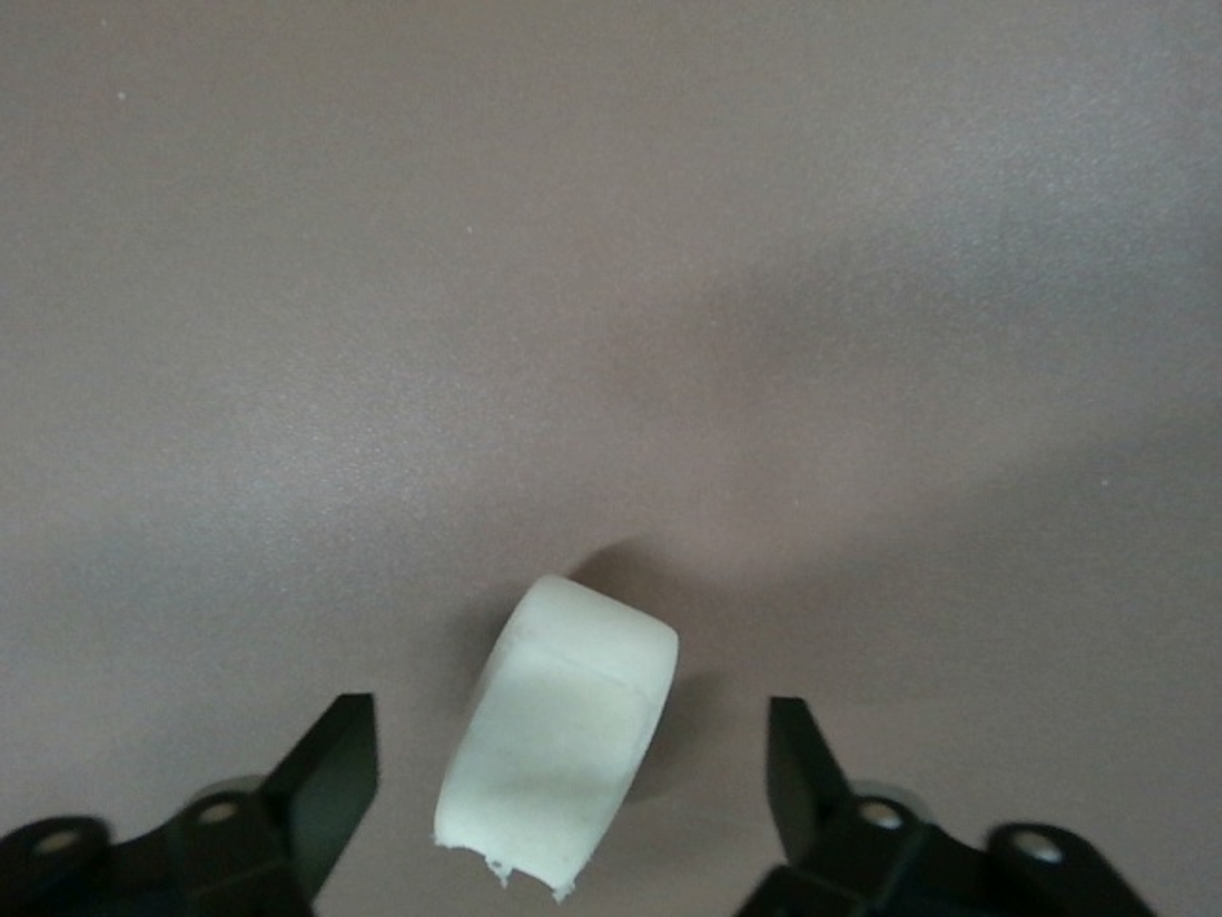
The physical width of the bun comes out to four centimetres.
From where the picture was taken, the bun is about fifteen centimetres away.
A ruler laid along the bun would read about six centimetres.
